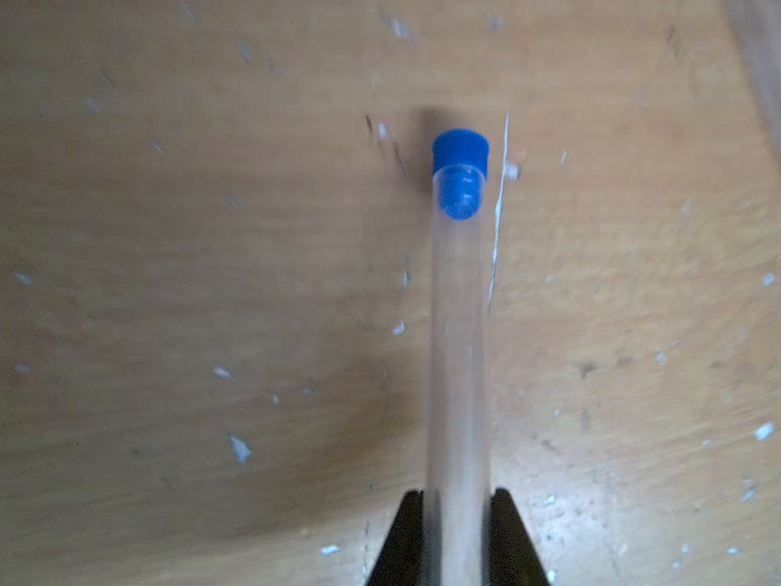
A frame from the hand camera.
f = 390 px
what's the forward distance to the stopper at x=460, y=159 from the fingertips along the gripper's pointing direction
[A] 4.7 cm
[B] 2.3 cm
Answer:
A
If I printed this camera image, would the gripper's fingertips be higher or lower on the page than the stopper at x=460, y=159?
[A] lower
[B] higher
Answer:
A
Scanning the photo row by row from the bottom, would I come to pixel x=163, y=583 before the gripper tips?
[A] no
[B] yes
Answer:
B
